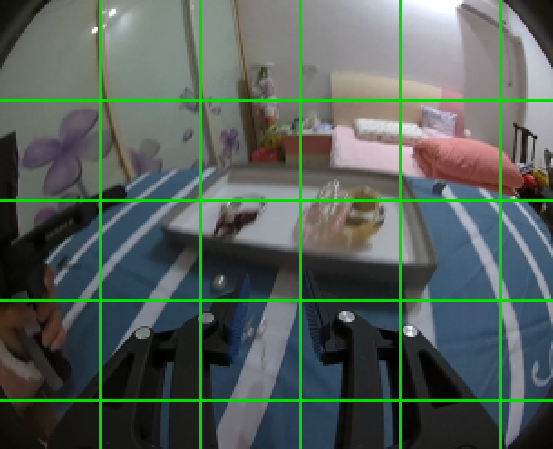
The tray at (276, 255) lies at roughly 20 cm from the camera.
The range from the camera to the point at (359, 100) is 169 cm.
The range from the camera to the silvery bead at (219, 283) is 20 cm.
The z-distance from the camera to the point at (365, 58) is 146 cm.
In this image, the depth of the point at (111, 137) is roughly 71 cm.
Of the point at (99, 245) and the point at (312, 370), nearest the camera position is the point at (312, 370).
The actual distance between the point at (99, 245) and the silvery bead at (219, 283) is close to 28 cm.
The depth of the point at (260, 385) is 13 cm.
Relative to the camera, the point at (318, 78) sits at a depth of 173 cm.
